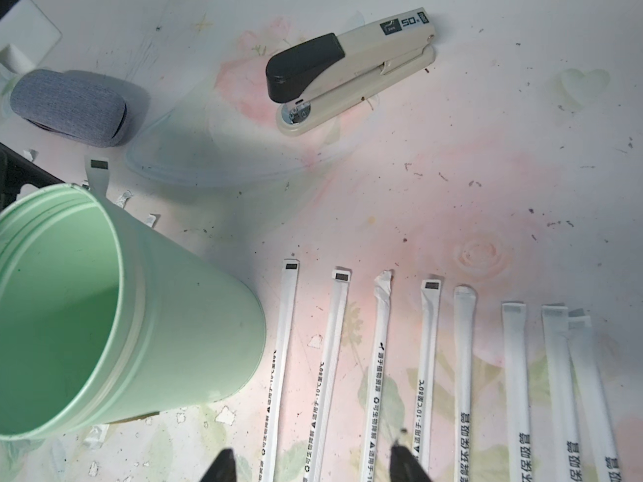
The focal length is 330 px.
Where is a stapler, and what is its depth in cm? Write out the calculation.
Pixel: (327, 73)
Edges: (273, 101), (431, 23)
Span in the image = sqrt((431 - 273)^2 + (101 - 23)^2) = 176 px
Actual span: about 14.5 cm
Distance from the camera = focal length * actual span / span in the image = 330 * 14.5 / 176 = 27.2 cm
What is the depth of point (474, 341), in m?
0.243
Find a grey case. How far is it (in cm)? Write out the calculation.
Pixel: (66, 104)
Edges: (61, 134), (79, 79)
Span in the image = sqrt((79 - 61)^2 + (134 - 79)^2) = 58 px
Actual span: about 6.1 cm
Distance from the camera = focal length * actual span / span in the image = 330 * 6.1 / 58 = 34.7 cm
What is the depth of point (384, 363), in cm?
25.4
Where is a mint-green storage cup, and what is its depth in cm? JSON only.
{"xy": [56, 345], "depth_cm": 21.1}
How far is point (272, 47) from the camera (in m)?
0.357
